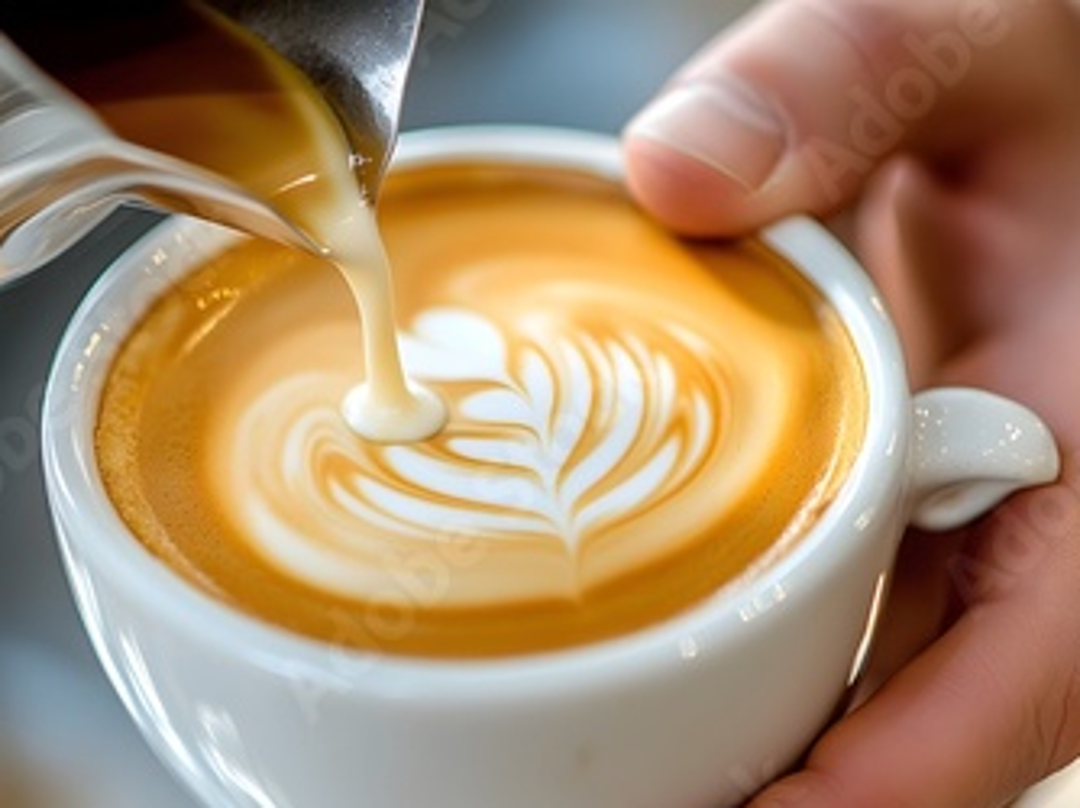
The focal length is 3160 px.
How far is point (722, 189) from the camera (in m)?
0.386
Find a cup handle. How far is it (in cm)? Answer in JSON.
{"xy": [971, 454], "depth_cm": 35.9}
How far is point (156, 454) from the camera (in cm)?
35.9
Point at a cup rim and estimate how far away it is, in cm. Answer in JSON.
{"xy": [470, 670], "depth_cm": 32.2}
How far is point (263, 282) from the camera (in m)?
0.384
